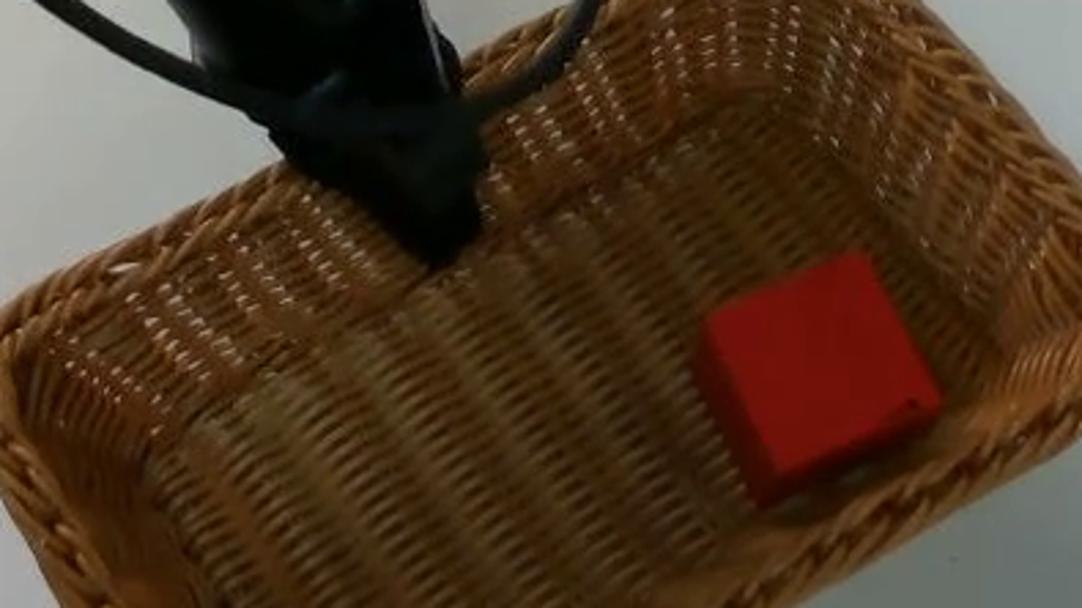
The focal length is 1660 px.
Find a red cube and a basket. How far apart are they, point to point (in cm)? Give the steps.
Red cube: pixel (814, 376), depth ≈ 44.4 cm
Basket: pixel (376, 521), depth ≈ 48.8 cm
Difference in the image plane ≈ 12.9 cm
Depth difference = 48.8 − 44.4 = 4.4 cm
Distance = √(difference in the image plane² + depth difference²) = √(12.9² + 4.4²) = 13.6 cm
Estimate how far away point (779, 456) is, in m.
0.437
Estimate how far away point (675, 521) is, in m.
0.485
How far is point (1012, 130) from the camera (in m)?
0.475
